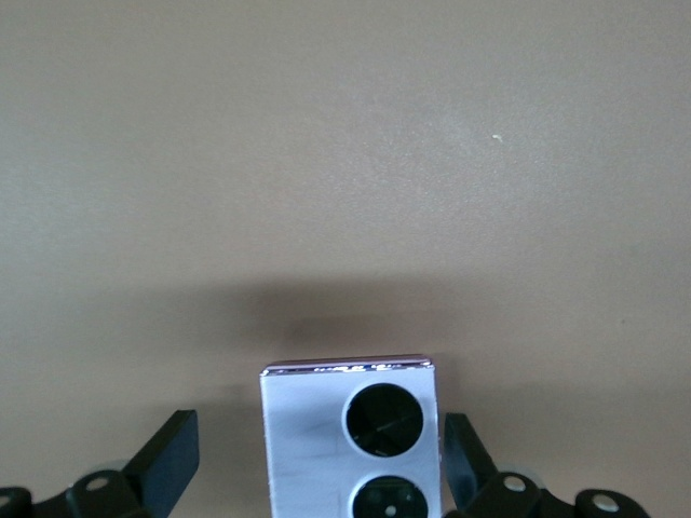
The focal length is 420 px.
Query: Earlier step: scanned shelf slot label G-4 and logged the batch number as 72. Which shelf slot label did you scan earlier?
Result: I scanned shelf slot label G-4.
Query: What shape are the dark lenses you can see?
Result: Round
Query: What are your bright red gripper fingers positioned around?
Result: My gripper fingers are black, not red, and they are on either side of a pale phone.
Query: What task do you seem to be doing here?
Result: Gripping a phone
Query: Compute the lateral displacement of the pale lilac-white phone @ (313, 442) from the center of the fingertips. In cm, please. Leave out the unit. Positive means right.
Result: -0.4
